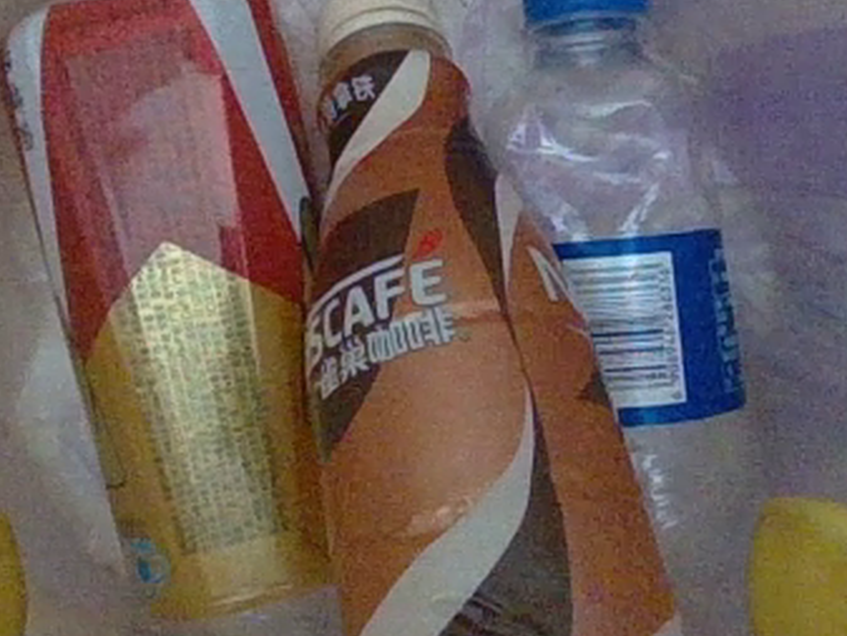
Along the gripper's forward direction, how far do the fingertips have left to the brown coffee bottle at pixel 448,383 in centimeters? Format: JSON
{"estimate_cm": 5.5}

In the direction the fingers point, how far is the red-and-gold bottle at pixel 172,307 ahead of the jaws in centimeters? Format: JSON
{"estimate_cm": 10.9}

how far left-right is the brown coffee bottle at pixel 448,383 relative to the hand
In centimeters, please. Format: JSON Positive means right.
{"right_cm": 1.0}

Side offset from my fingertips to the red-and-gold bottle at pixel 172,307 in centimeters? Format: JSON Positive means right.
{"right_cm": -4.4}

